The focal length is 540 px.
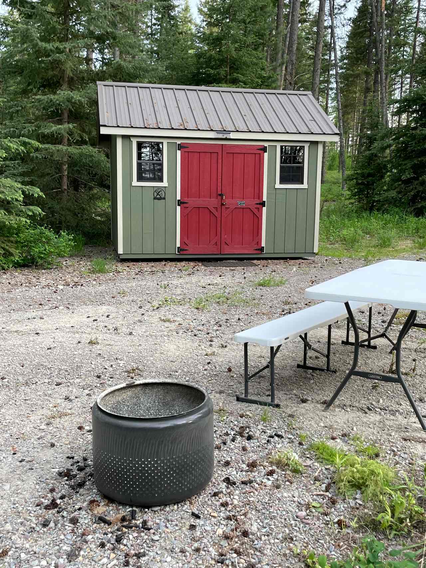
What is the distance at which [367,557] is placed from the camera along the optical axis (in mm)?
1984

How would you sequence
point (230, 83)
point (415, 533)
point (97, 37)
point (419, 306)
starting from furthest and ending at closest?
point (230, 83), point (97, 37), point (419, 306), point (415, 533)

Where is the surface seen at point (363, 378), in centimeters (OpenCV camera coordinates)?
(116, 73, 412)

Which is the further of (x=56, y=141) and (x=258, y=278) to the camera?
(x=56, y=141)

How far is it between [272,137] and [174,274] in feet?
10.4

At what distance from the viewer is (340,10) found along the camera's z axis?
26266 mm

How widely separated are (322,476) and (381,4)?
76.8 ft

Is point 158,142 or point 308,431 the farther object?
point 158,142

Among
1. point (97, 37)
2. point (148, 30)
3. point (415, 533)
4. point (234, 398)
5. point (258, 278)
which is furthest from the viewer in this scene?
point (148, 30)

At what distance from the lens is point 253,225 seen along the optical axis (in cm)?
1005

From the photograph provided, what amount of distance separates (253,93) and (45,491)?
967cm

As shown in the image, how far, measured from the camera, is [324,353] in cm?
455

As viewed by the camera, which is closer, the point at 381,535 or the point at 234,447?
the point at 381,535

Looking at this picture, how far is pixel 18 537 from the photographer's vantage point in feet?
7.20

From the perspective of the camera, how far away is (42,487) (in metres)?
2.58

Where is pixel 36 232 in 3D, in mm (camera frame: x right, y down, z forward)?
(-3032, -882, 9227)

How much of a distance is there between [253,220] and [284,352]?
5.54 m

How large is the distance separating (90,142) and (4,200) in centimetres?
453

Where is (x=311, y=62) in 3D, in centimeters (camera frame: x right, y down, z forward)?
(513, -1159, 2808)

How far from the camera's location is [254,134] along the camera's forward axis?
9609mm

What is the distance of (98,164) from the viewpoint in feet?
38.5

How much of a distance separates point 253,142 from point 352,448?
7644 millimetres

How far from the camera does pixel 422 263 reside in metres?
4.51
